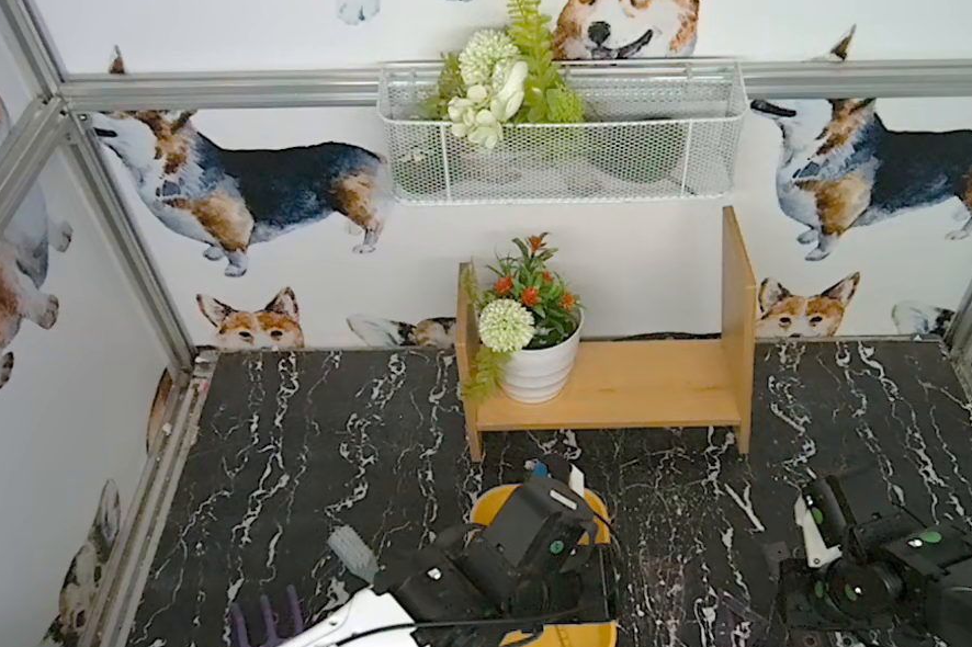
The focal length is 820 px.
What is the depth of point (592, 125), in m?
0.864
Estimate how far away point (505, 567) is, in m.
0.588
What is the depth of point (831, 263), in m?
1.175
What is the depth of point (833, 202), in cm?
110.6
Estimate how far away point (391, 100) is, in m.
0.938
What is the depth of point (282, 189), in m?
1.067
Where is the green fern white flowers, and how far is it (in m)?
(493, 81), 0.807 m
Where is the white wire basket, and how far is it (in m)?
(460, 131), 0.844 m
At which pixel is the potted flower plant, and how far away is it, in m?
(528, 321), 0.949 m
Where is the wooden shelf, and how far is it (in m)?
(614, 385), 1.091 m
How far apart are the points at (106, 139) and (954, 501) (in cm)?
115.9
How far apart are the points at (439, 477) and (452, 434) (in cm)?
6.4
